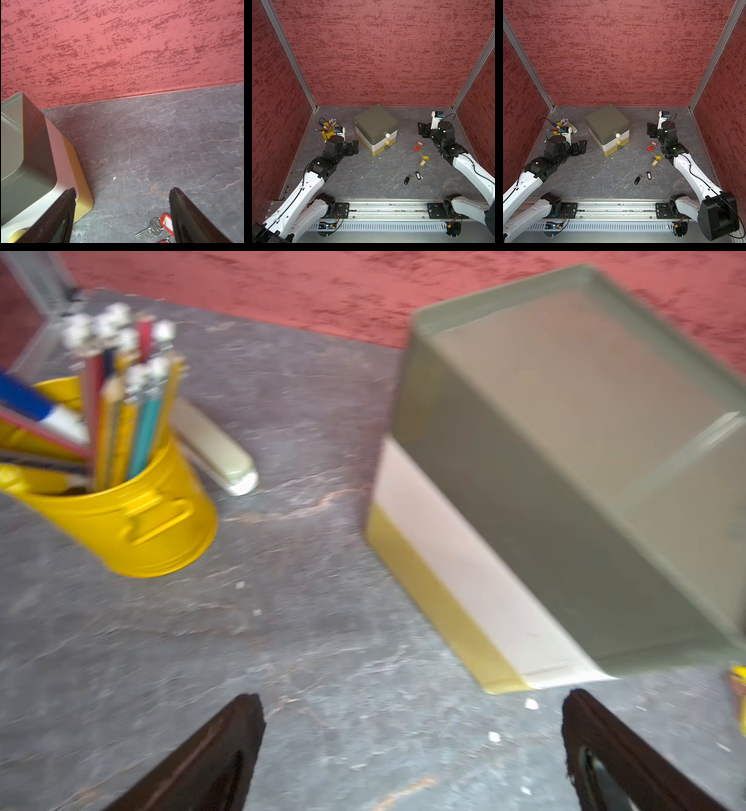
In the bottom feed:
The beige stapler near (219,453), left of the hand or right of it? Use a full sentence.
To line up with the beige stapler near (219,453), the gripper must shift left.
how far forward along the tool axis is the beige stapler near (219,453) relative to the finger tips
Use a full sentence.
The along-axis distance from the fingertips to the beige stapler near (219,453) works out to 22.9 cm.
